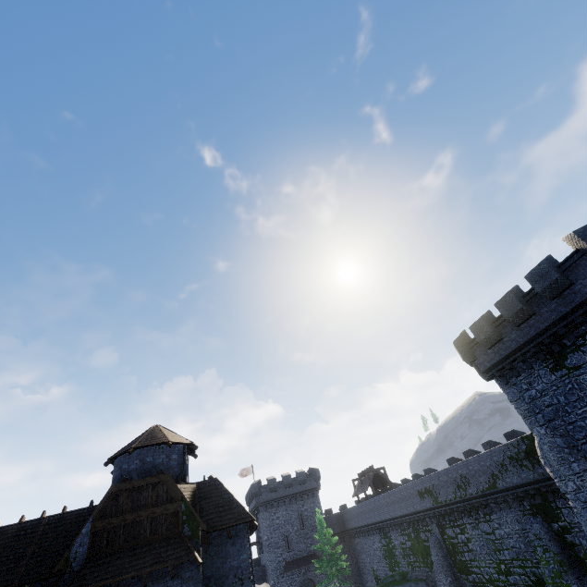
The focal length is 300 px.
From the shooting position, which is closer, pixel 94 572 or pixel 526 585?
pixel 94 572

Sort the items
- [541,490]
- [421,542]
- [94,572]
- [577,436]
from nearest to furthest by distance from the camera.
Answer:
[94,572] < [577,436] < [541,490] < [421,542]

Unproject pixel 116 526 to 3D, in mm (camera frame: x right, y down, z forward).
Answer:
(-9457, 12483, 15819)

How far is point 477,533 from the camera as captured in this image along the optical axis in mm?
25494

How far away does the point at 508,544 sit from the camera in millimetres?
22872

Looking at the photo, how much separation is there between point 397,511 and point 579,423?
27.6m

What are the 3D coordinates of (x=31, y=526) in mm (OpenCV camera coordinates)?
(-16035, 14287, 18112)

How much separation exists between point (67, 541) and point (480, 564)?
31.6m

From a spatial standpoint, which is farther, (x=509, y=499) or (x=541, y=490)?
(x=509, y=499)

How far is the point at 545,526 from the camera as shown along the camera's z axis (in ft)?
66.0

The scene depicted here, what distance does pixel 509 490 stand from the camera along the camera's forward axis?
73.0 feet

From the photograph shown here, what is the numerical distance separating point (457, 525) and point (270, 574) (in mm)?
29457

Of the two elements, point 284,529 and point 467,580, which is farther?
point 284,529

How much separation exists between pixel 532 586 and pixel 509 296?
21.7 meters

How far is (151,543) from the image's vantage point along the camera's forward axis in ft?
51.1

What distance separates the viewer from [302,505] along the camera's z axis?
47825 millimetres

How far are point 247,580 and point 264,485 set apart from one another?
111 feet

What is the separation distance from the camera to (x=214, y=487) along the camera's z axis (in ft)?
69.5

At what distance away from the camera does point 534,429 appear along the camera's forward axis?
17760 mm

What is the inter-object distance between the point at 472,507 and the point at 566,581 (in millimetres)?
7634

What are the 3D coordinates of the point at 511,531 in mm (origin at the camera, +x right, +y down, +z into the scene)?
(16725, 18238, 22624)

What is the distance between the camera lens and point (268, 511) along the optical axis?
46.3 meters

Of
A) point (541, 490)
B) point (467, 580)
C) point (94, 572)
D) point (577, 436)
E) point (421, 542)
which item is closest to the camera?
point (94, 572)
